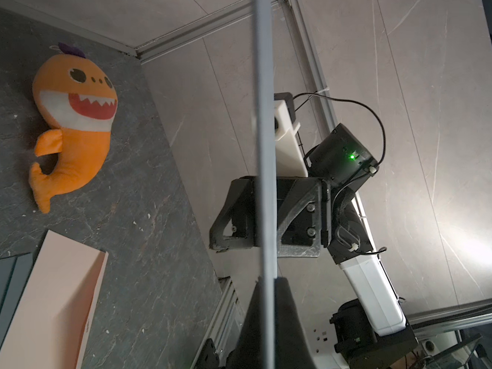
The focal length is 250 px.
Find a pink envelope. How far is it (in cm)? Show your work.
Position in the image: (40, 358)
Edge pixels: (17, 308), (88, 335)
Size in pixels = sqrt((88 - 17)^2 + (335 - 308)^2) = 76 px
True size ≈ 9.6 cm
Distance from the camera = focal length * true size / size in pixels = 250 * 9.6 / 76 = 31.6 cm
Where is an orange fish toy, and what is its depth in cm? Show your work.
Position in the image: (74, 90)
Edge pixels: (71, 191), (76, 48)
Size in pixels = sqrt((76 - 71)^2 + (191 - 48)^2) = 143 px
True size ≈ 21.5 cm
Distance from the camera = focal length * true size / size in pixels = 250 * 21.5 / 143 = 37.6 cm
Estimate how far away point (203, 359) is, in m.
0.587
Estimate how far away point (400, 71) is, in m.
0.707
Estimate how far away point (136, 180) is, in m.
0.558
